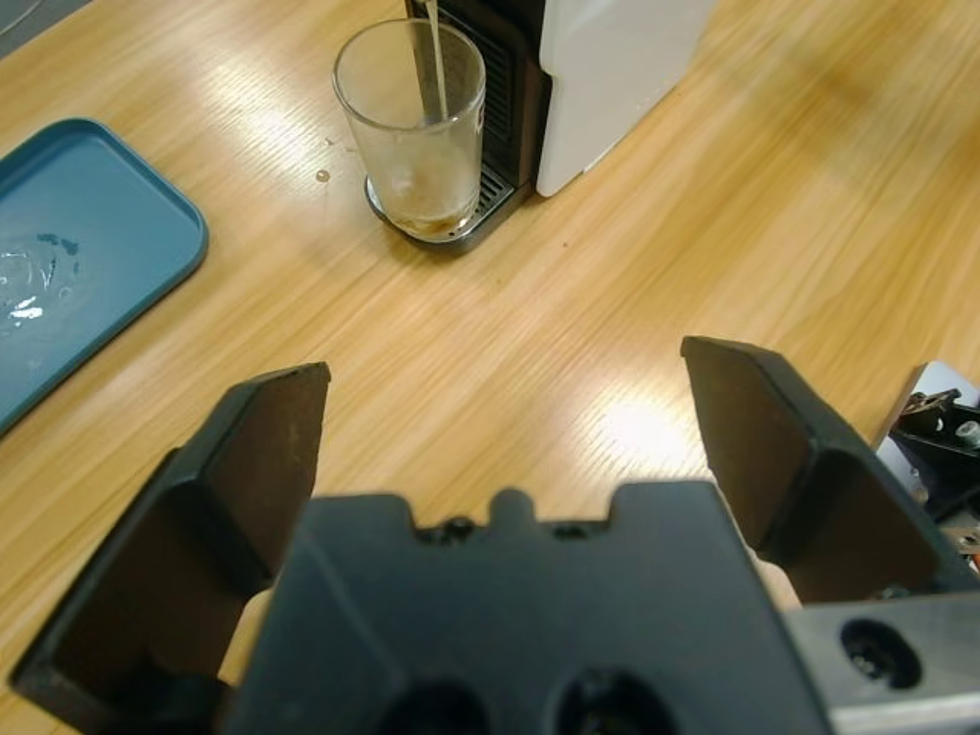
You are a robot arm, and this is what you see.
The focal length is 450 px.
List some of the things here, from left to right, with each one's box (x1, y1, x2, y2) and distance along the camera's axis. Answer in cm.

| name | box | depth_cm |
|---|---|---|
| blue plastic tray | [0, 119, 207, 435] | 30.0 |
| black mechanical device | [11, 338, 980, 735] | 8.3 |
| clear drinking glass | [332, 18, 485, 242] | 26.5 |
| black white coffee machine | [439, 0, 715, 251] | 23.6 |

